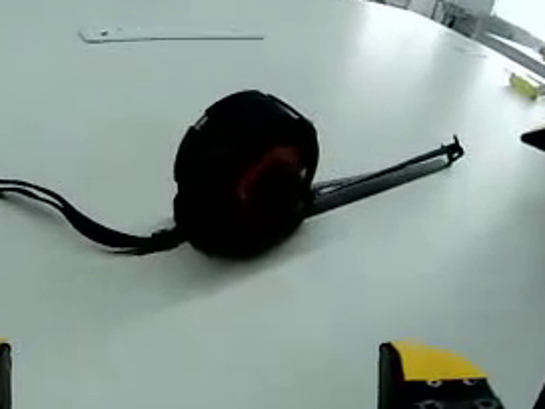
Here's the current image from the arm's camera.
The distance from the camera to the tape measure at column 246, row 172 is 220mm.
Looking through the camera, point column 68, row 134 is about 296mm away.
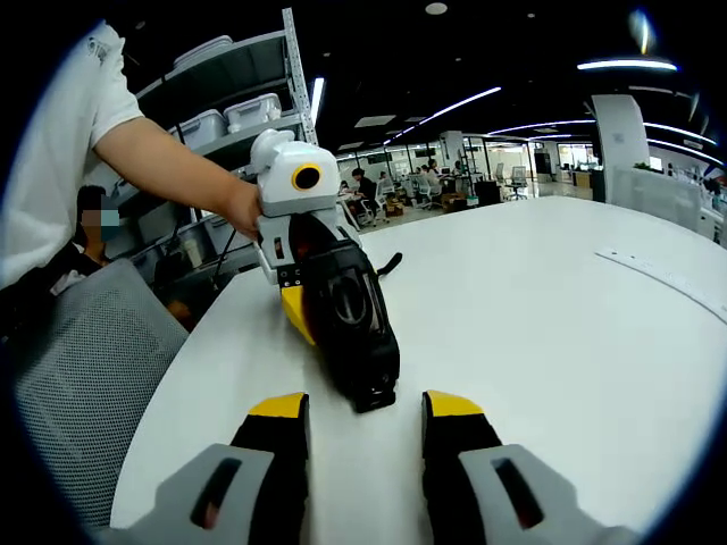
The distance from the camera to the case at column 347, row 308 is 124mm.
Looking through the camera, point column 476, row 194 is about 3935mm away.
